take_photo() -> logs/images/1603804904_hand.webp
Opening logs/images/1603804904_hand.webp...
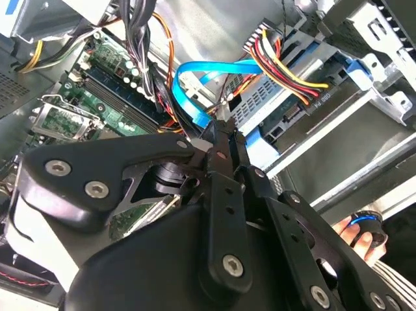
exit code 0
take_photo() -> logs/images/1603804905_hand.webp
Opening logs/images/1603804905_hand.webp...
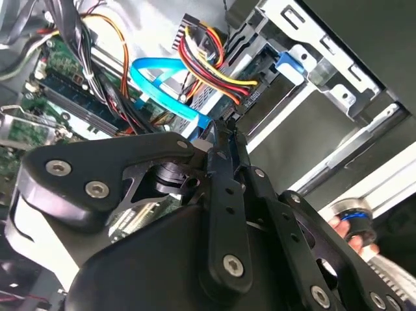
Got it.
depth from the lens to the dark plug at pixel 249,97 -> Approximately 15 centimetres.
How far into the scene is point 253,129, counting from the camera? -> That's 17 centimetres.
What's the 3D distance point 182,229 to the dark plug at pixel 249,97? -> 10 centimetres
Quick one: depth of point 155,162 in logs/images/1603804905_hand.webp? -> 10 centimetres, roughly.
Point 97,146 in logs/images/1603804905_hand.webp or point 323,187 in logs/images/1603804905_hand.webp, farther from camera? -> point 323,187 in logs/images/1603804905_hand.webp
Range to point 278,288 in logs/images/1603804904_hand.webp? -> Roughly 7 centimetres from the viewpoint.
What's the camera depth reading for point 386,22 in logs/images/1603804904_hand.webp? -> That's 13 centimetres.
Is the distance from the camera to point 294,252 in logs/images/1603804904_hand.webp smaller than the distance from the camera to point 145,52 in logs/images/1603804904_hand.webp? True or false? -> true
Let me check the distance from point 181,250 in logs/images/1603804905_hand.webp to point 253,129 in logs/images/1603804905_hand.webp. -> It comes to 12 centimetres.
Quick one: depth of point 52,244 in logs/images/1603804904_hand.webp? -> Roughly 6 centimetres from the viewpoint.
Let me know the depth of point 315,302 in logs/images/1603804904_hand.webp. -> 6 centimetres, roughly.
